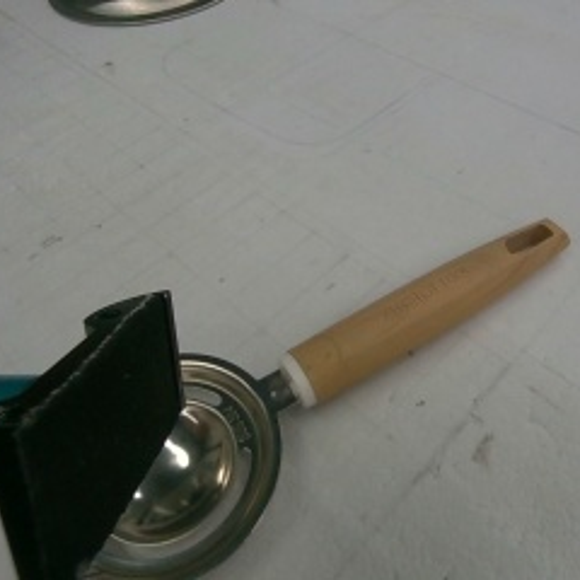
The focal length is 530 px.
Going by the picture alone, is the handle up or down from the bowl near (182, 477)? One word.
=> Up.
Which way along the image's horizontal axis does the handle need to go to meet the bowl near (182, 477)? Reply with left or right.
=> Left.
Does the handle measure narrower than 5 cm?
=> Yes.
